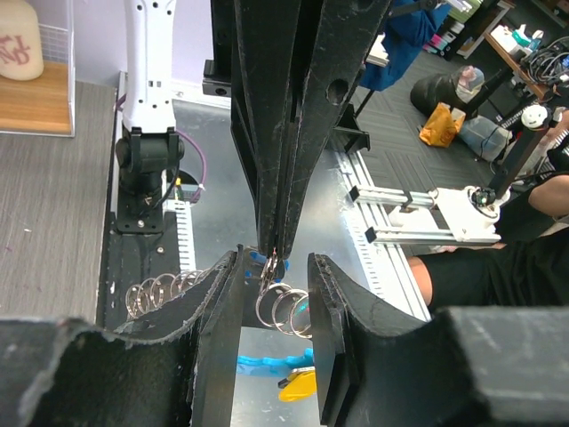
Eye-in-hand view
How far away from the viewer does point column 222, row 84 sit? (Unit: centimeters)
18.2 centimeters.
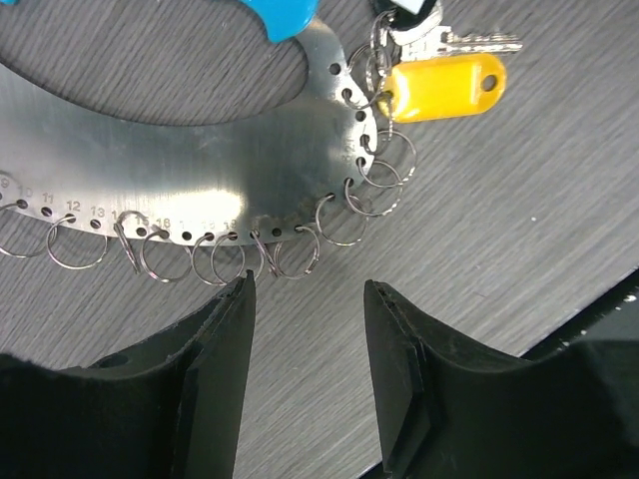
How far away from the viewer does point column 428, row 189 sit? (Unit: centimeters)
16.5 centimeters.
